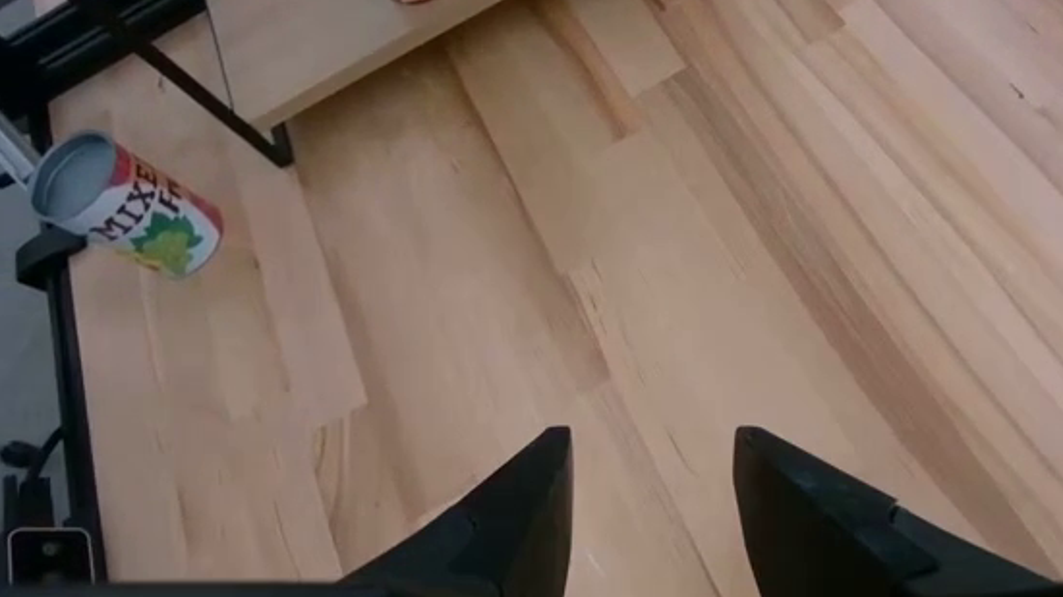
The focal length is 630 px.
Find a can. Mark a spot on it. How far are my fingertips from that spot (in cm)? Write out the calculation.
Where the fingertips would meet: pixel (662, 450), depth ≈ 10.9 cm
Can: pixel (101, 194), depth ≈ 37.5 cm
Ahead = object depth − fingertip depth = 37.5 − 10.9 = 26.6 cm
Right of the fingertips ≈ -31.2 cm
Down from the fingertips ≈ -10.9 cm
Distance = √(ahead² + right² + down²) = √(26.6² + (-31.2)² + (-10.9)²) = 42.4 cm
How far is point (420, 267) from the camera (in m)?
0.405
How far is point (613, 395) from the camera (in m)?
0.349
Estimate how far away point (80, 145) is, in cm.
39.4
